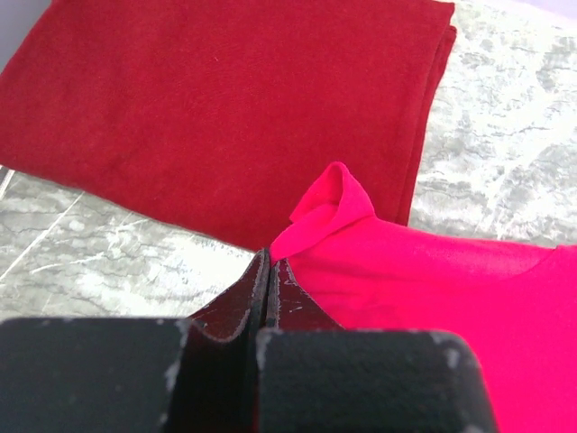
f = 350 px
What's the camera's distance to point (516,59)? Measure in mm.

approx. 276 mm

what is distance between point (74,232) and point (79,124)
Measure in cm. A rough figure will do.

approx. 7 cm

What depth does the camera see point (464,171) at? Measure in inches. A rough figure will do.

approx. 10 in

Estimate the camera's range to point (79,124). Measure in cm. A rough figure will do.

approx. 21 cm

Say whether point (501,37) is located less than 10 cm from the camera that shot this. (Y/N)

N

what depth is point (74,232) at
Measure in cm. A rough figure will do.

approx. 23 cm

